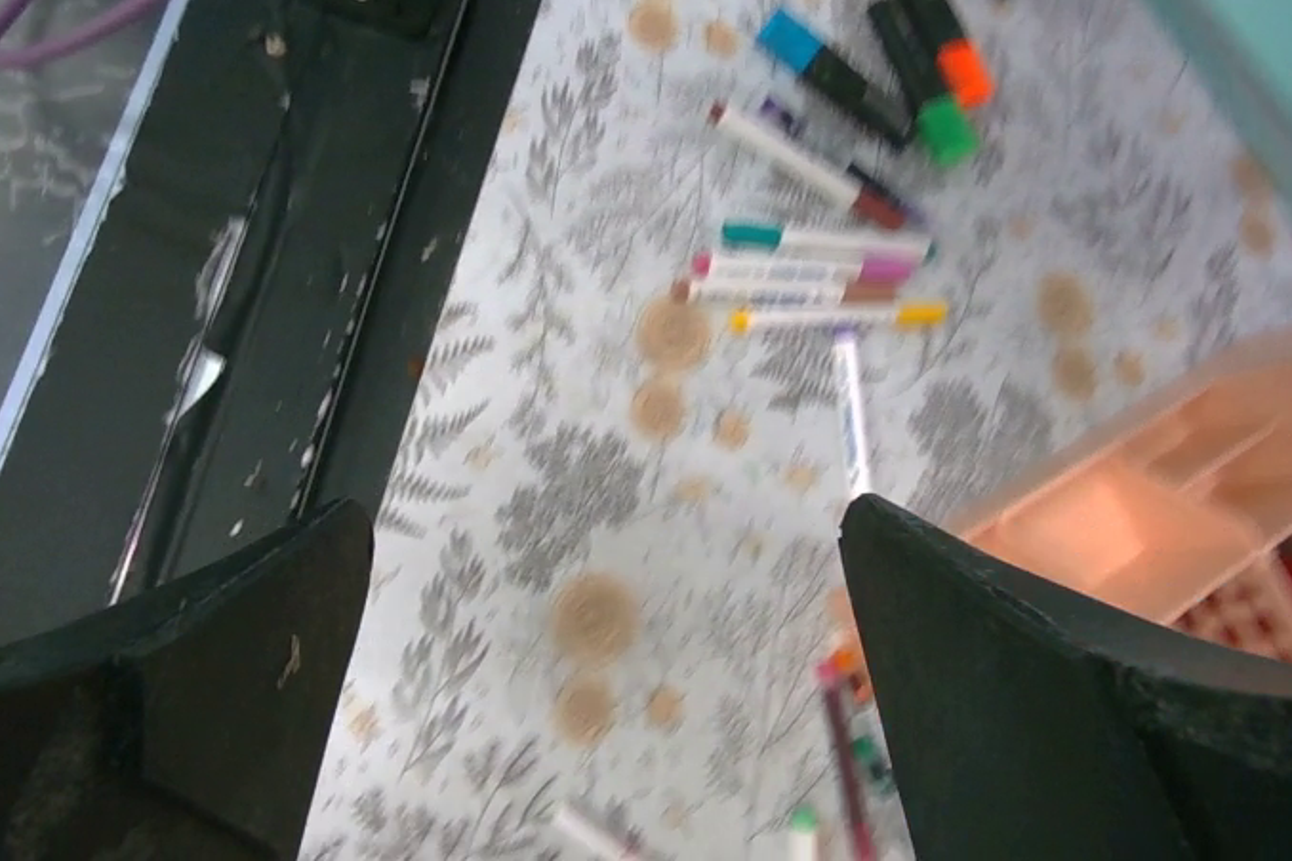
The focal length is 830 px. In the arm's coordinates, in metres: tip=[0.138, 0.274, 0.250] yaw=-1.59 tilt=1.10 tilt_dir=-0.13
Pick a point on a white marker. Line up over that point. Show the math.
White marker: at (908, 317)
Going straight down, the gripper lands at: (501, 560)
Offset right in the image ~ 0.214 m
Offset up in the image ~ 0.129 m
Image right, in the arm's axes = (cos(yaw), sin(yaw)) = (cos(-1.59), sin(-1.59)) = (-0.019, -1.000)
Image up, in the arm's axes = (-sin(yaw), cos(yaw)) = (1.000, -0.019)
Move = offset right * image right + offset up * image up = 0.214 * (-0.019, -1.000) + 0.129 * (1.000, -0.019) = (0.125, -0.216) m
Target = tip + move = (0.138, 0.274) + (0.125, -0.216) = (0.263, 0.058) m
Distance to move = sqrt(0.125**2 + (-0.216)**2) = 0.250 m
Already lined up (within 0.02 m)? 0.250 >= 0.02, so no
